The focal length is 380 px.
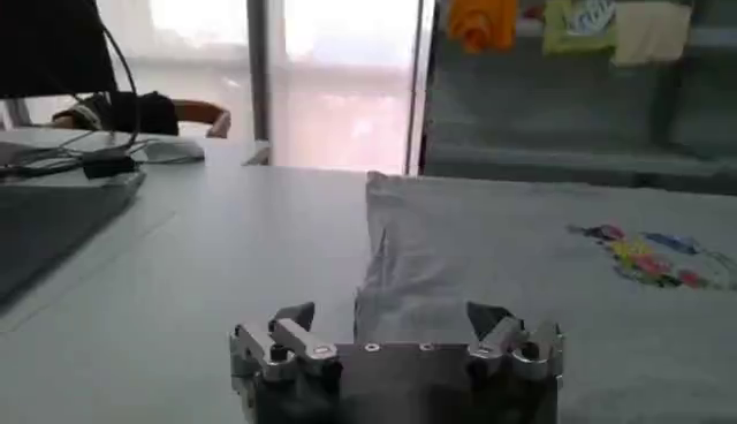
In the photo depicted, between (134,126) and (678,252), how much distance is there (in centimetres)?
173.5

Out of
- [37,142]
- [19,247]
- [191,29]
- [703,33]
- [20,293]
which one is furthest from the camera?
[191,29]

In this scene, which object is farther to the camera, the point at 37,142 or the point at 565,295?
the point at 37,142

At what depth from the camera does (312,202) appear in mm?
522

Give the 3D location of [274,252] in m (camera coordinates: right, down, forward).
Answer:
(-0.097, 0.037, 0.388)

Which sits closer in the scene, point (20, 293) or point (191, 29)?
point (20, 293)

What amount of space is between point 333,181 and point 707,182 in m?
1.287

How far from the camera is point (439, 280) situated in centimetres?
34.7

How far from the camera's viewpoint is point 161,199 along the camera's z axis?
1.656 feet

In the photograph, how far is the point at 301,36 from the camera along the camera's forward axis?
161.7cm

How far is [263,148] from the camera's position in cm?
78.6

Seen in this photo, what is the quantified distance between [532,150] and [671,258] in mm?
822

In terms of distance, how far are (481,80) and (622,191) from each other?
0.933 metres

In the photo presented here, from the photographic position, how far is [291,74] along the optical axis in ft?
5.502

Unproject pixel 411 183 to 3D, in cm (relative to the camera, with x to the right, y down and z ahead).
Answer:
(6.7, -5.3, 60.9)

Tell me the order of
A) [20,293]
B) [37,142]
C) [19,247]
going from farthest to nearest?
[37,142], [19,247], [20,293]

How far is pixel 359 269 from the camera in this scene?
1.204ft

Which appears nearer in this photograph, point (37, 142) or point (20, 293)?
point (20, 293)

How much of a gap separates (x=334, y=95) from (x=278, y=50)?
1.005 ft

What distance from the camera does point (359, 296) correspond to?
31.5cm

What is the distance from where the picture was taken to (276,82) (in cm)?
169.6

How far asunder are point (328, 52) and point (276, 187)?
1241mm

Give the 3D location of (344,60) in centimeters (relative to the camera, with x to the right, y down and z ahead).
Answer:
(-10.7, -67.0, 162.7)
